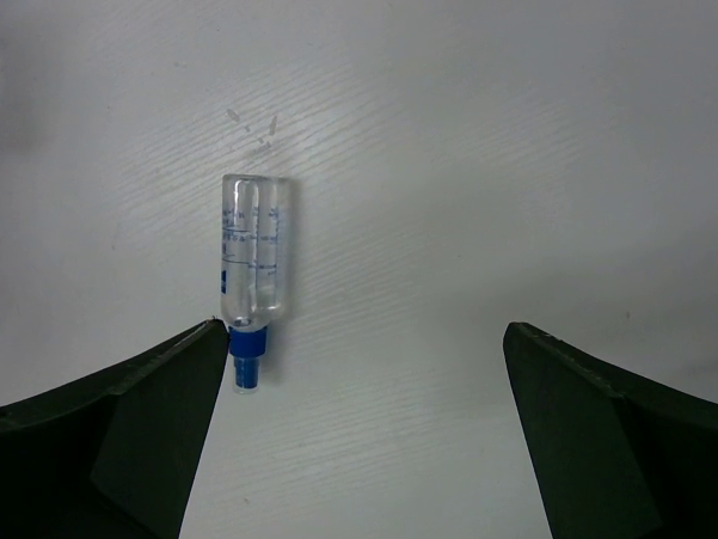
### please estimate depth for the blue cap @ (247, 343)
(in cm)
27.7

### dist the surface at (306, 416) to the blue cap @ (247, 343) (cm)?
6.5

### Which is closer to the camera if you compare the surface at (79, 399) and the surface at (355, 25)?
surface at (79, 399)

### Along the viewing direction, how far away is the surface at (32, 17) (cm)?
30.1

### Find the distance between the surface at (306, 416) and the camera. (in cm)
30.3

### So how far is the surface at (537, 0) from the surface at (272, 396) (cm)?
27.1

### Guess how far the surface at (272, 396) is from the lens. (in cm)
30.6

